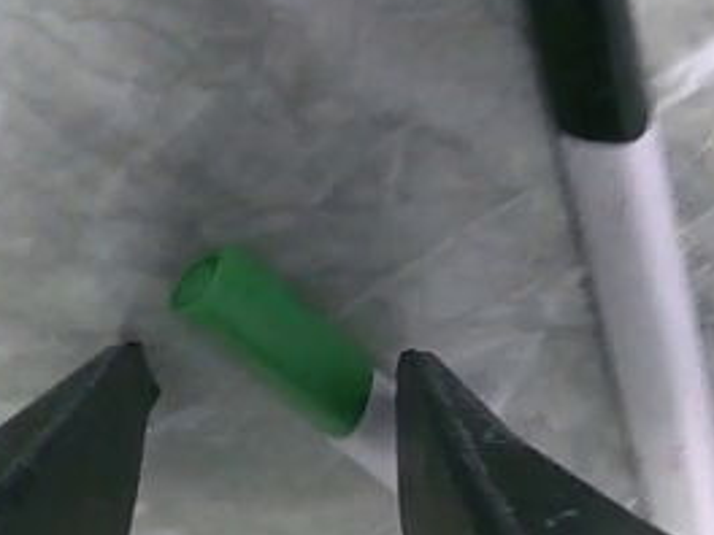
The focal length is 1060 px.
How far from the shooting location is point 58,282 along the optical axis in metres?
0.142

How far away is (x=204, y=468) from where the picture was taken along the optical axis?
16.2 cm

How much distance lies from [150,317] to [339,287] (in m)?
0.027

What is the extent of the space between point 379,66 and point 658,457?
8.0 cm

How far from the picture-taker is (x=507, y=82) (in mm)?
139

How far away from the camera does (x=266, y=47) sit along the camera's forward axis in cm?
13.1

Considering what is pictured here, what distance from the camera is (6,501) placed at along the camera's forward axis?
89 millimetres

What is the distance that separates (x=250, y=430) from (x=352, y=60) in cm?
5.9

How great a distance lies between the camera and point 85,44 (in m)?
0.127

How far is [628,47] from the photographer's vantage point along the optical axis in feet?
0.427

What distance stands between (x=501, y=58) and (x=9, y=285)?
7.2 cm

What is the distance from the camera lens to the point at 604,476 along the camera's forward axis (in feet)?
0.583

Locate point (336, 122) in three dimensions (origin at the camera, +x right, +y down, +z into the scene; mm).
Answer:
(-3, -19, 138)

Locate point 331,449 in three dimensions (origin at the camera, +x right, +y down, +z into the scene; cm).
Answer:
(-0.4, 2.8, 16.5)

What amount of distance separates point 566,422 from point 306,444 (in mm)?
42

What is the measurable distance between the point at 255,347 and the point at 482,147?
0.134 feet

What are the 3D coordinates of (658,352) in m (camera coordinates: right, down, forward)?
(0.044, 0.013, 0.159)

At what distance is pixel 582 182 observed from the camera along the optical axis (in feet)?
0.469
